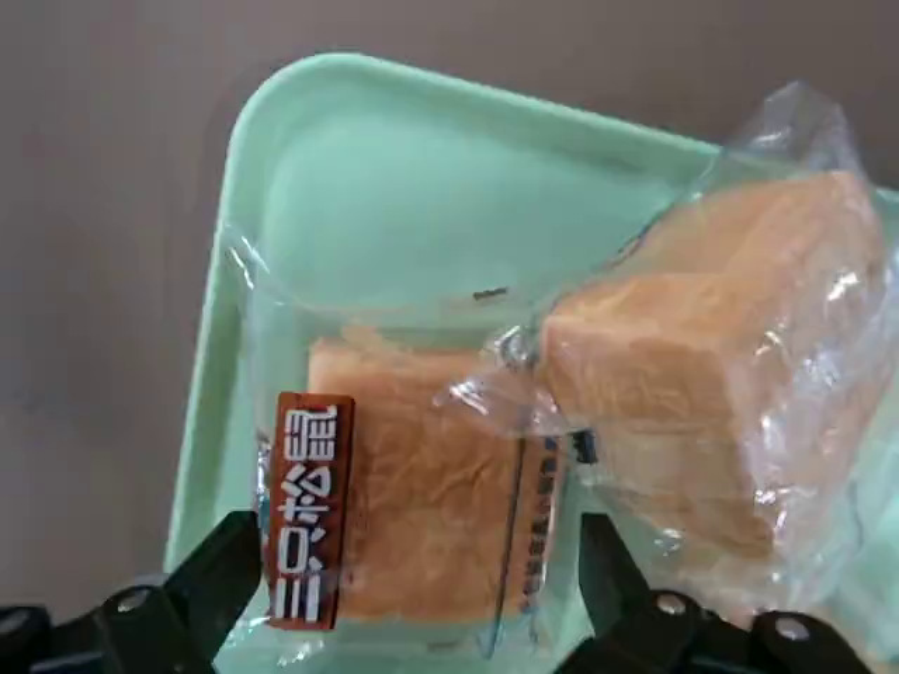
<question>Determine if the end effector, advanced 0.07 meters along its pointing direction, would still be short of the tray at <438, 186>.</question>
<answer>No.</answer>
<question>How far should the fingers shift up or down, in the wrist frame, to be in line with the tray at <438, 186>? Reply in plain English.</question>
<answer>Aligning the fingers with the tray at <438, 186>, as seen in the wrist camera, takes a vertical move of 0.098 meters up.</answer>
